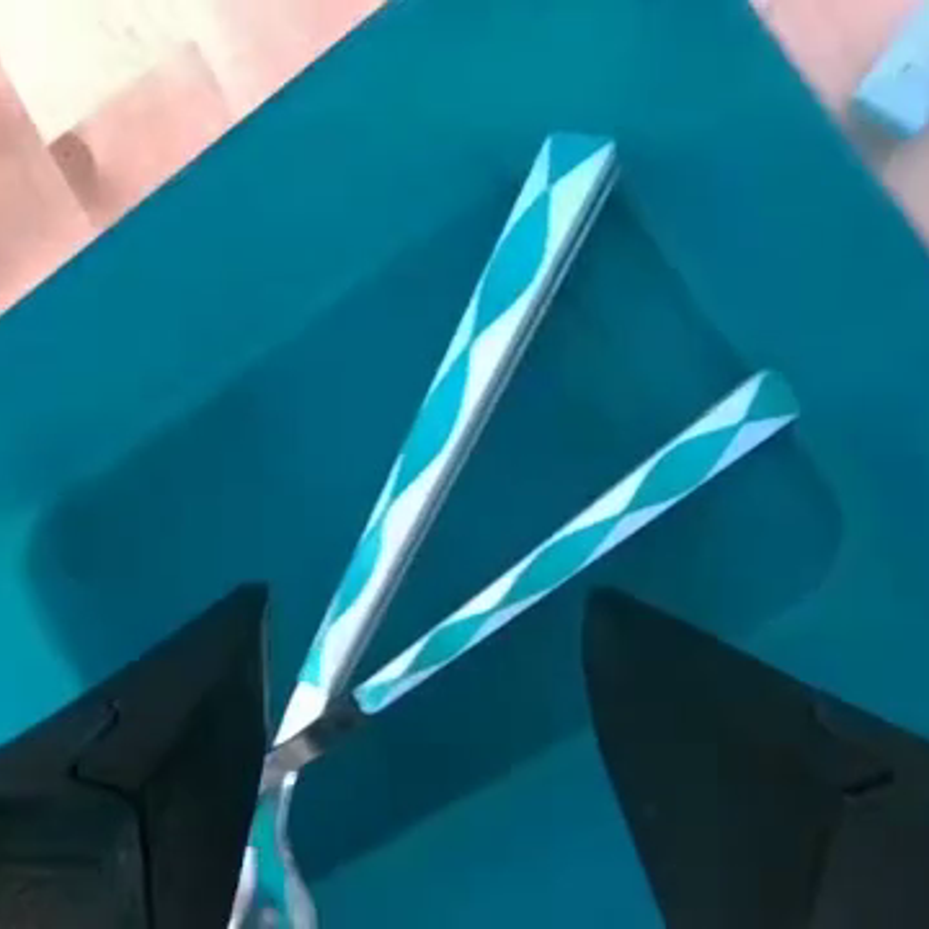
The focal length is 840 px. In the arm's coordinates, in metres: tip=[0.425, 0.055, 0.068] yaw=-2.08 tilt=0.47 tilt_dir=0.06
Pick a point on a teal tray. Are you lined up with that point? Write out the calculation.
Teal tray: at (130, 460)
Spot straight below the gripper: (471, 588)
Offset right in the picture ≈ -0.082 m
Offset up in the picture ≈ 0.025 m
Picture right, in the arm's axes = (cos(yaw), sin(yaw)) = (cos(-2.08), sin(-2.08)) = (-0.487, -0.873)
Picture up, in the arm's axes = (-sin(yaw), cos(yaw)) = (0.873, -0.487)
Move = offset right × picture right + offset up × picture up = -0.082 × (-0.487, -0.873) + 0.025 × (0.873, -0.487) = (0.062, 0.059) m
Goal = tip + move = (0.425, 0.055) + (0.062, 0.059) = (0.487, 0.114) m
Length of the move = √(0.062² + 0.059²) = 0.086 m
Lined up (within 0.02 m)? 0.086 ≥ 0.02, so no
